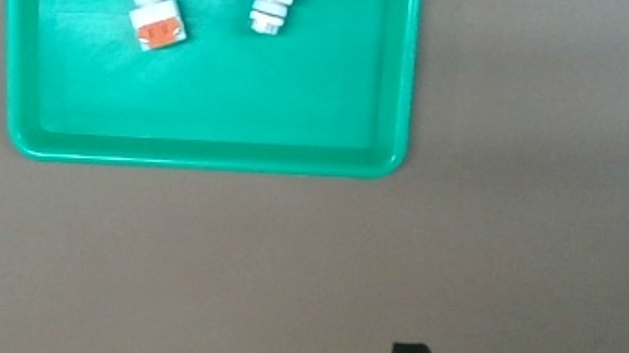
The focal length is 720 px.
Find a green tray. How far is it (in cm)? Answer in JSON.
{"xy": [313, 98], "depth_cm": 61.6}
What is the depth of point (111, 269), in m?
0.651
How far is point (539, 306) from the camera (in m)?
0.644
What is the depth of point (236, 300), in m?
0.653
